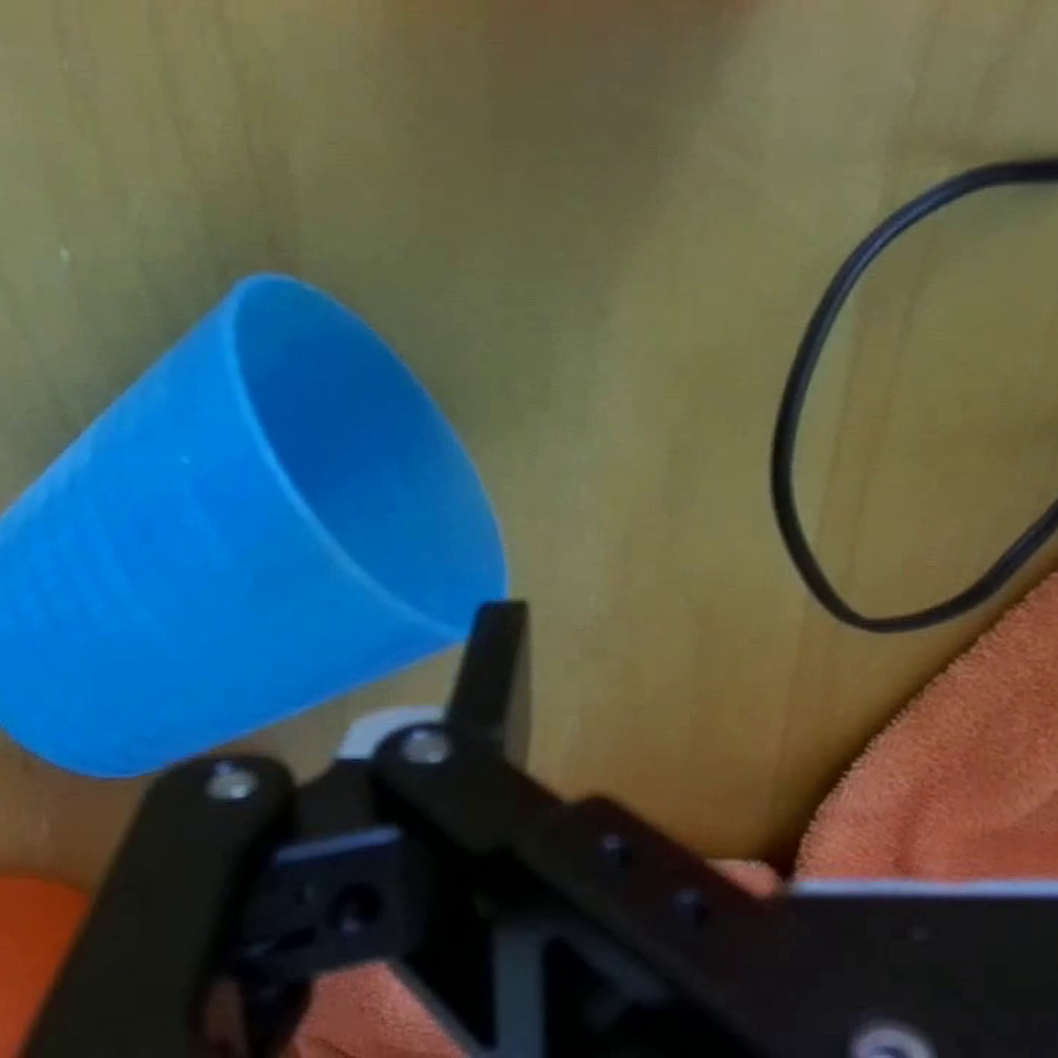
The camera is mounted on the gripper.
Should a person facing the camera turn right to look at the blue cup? Yes
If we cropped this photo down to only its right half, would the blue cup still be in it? No
